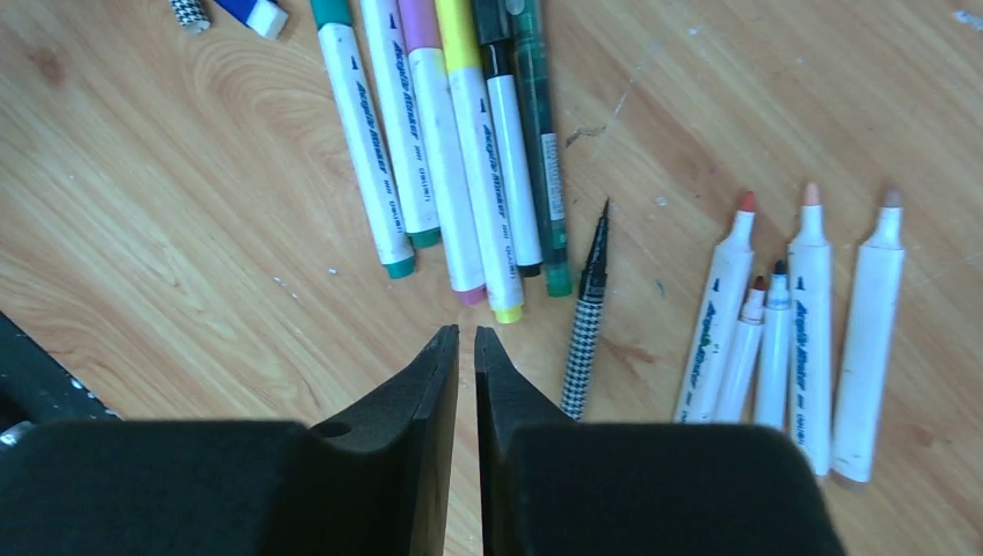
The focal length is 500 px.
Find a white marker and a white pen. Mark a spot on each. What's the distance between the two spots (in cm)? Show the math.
White marker: pixel (882, 249), depth ≈ 16.3 cm
White pen: pixel (810, 251), depth ≈ 16.6 cm
Gap in the image plane ≈ 2.2 cm
Depth gap = 16.6 − 16.3 = 0.3 cm
Straight-line distance = √(gap in the image plane² + depth gap²) = √(2.2² + 0.3²) = 2.2 cm
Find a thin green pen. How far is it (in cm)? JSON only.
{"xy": [540, 132], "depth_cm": 17.1}
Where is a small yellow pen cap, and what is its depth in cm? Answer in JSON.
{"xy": [456, 22], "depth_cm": 16.6}
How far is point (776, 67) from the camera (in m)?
0.163
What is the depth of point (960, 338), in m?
0.174
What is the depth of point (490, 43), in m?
0.164
